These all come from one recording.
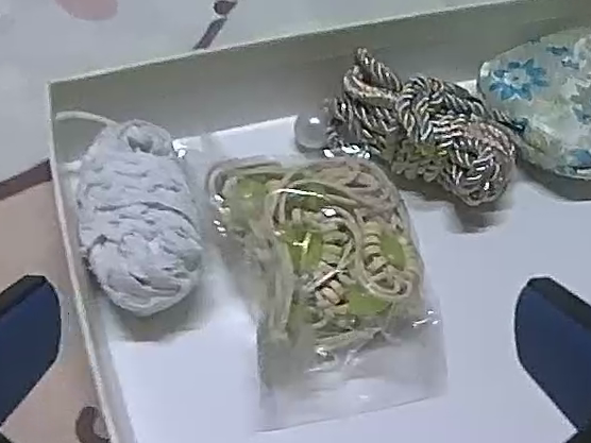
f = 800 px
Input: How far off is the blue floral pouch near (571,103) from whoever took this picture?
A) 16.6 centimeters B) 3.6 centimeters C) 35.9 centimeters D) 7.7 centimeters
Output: C)
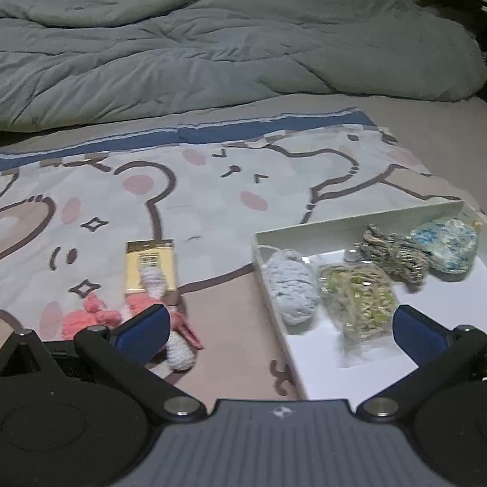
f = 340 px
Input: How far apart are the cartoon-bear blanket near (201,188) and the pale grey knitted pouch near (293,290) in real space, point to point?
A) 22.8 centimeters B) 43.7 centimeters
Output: A)
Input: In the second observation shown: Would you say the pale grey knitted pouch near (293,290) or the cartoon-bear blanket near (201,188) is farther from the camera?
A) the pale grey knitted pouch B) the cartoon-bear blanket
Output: B)
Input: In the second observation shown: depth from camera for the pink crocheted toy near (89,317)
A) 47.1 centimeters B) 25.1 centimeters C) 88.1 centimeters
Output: B)
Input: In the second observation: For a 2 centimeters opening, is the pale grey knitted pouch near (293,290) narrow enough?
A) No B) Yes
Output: A)
